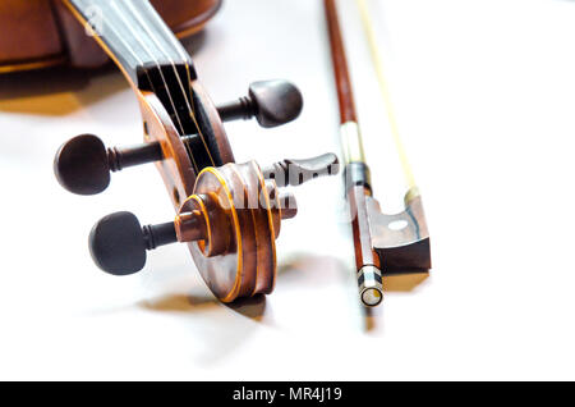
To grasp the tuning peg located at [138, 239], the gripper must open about 0.8 in.
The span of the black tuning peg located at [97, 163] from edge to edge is 0.8 in.
